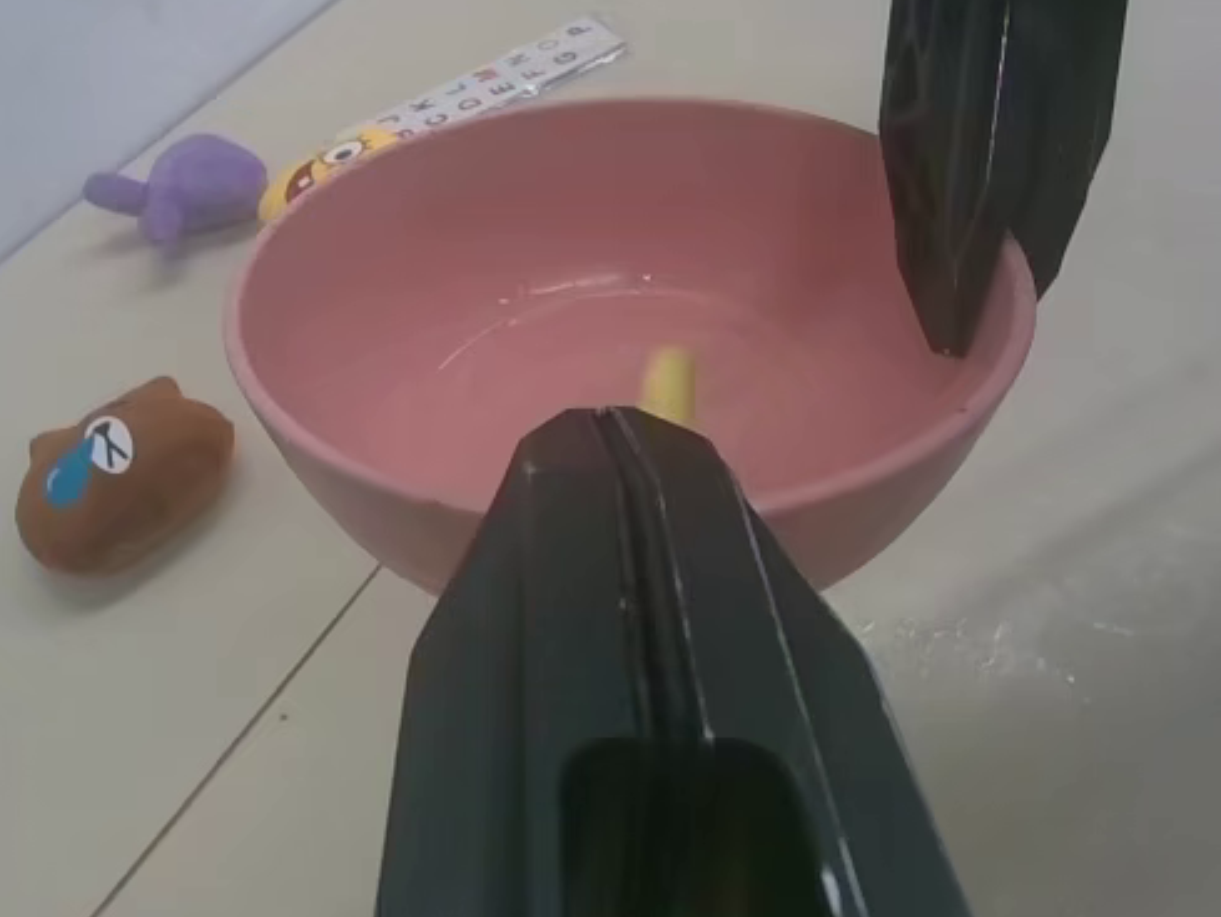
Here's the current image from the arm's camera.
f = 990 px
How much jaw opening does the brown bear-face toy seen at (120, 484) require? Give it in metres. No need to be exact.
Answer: Close to 0.06 metres.
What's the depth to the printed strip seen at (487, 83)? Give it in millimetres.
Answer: 644 millimetres or so.
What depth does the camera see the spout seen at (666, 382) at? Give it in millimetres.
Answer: I'd estimate 186 millimetres.
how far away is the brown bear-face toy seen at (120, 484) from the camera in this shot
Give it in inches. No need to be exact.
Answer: Around 15 inches.
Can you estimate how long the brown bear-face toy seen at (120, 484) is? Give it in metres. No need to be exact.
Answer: It measures roughly 0.09 metres.
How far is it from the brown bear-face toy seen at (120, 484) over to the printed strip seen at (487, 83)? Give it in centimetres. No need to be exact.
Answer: Straight line: 37 centimetres.
